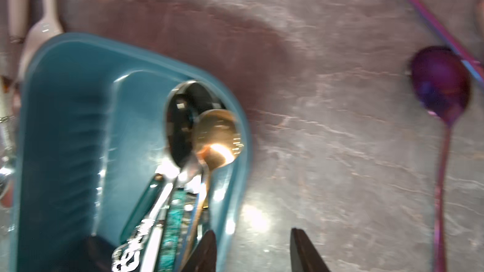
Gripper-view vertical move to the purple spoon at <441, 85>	up
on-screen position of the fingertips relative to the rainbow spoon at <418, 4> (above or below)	below
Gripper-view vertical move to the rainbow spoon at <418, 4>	up
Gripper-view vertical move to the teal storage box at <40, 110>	up
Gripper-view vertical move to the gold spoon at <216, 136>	up
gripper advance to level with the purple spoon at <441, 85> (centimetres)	8.9
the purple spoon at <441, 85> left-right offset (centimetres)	right: 13.9
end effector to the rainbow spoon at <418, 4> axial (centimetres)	11.8
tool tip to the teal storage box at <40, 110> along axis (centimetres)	7.9
